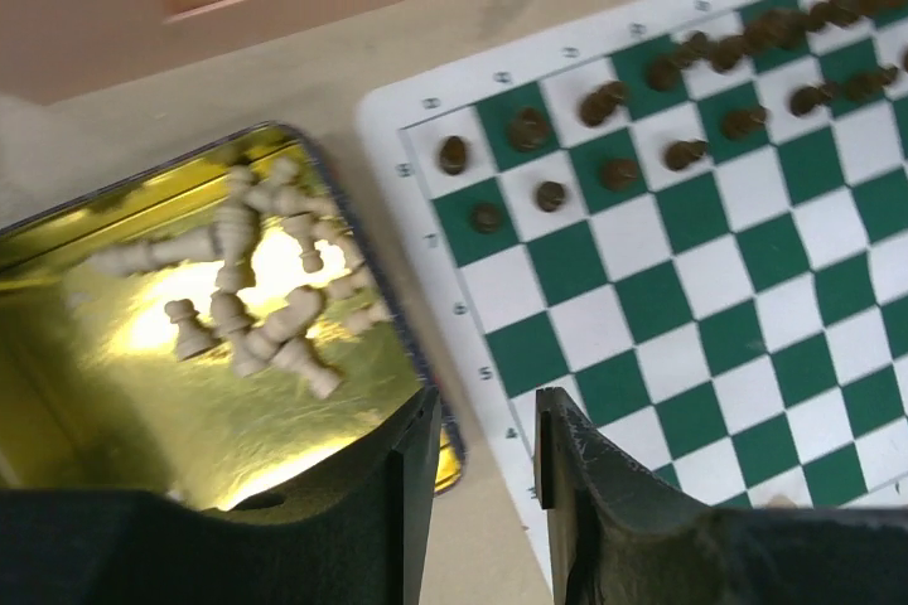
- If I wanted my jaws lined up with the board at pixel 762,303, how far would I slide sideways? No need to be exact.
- right: 14cm
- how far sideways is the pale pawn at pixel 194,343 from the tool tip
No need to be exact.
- left: 14cm
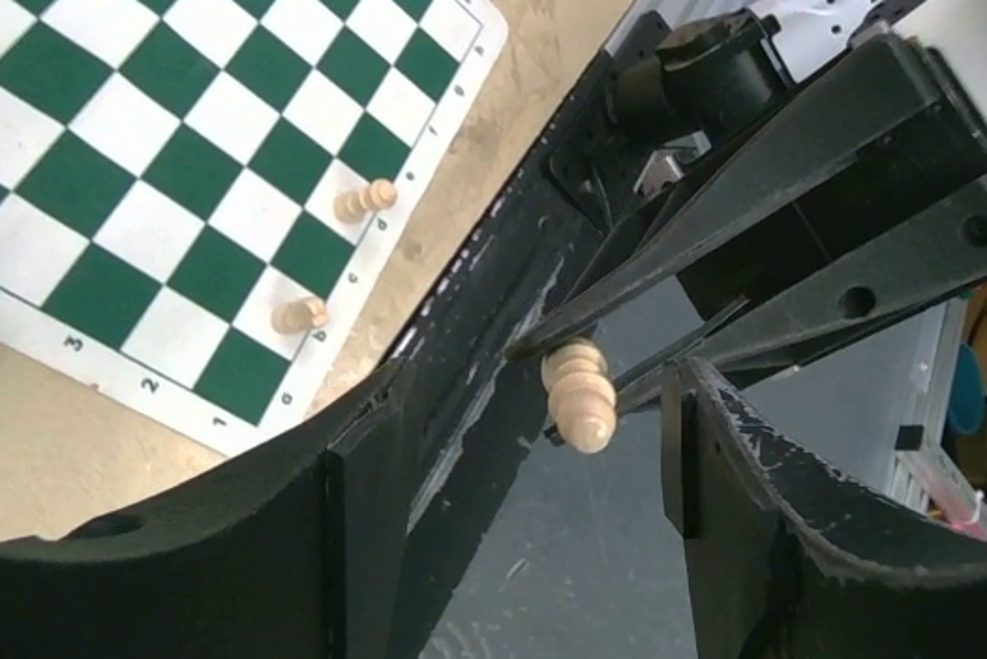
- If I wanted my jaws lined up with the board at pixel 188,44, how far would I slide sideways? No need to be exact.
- left: 20cm
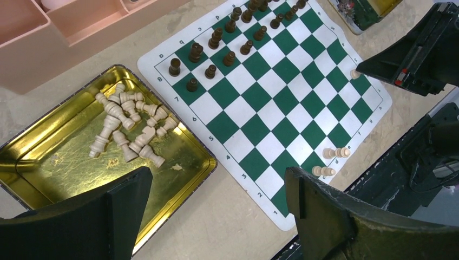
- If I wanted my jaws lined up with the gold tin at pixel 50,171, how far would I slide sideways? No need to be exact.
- left: 21cm
